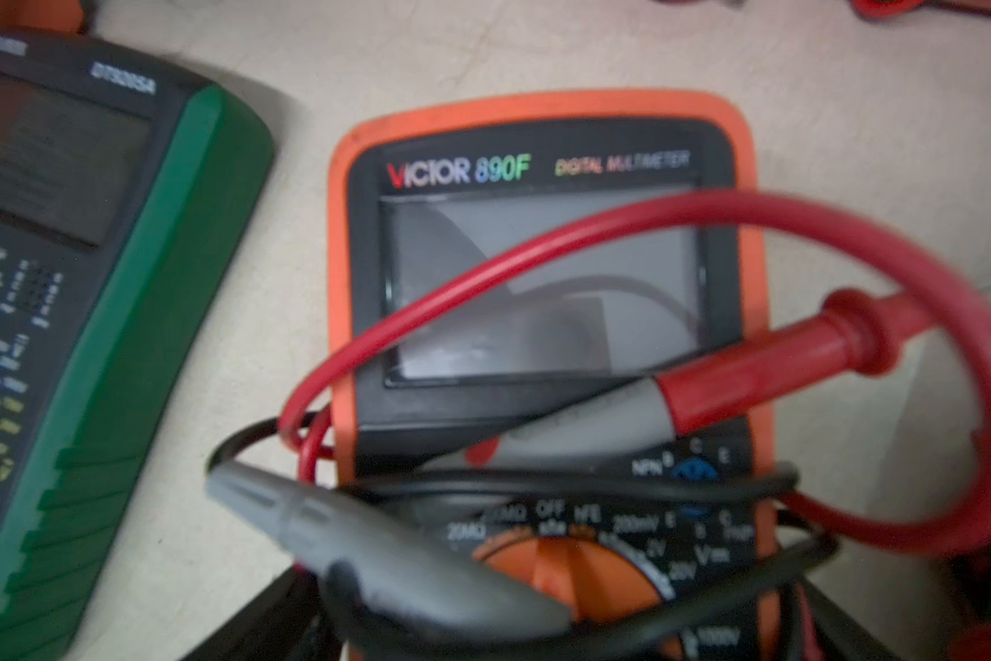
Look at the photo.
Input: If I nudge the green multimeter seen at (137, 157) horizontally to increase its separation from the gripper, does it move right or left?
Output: Left.
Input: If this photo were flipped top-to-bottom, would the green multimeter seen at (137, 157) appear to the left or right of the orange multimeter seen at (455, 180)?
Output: Left.
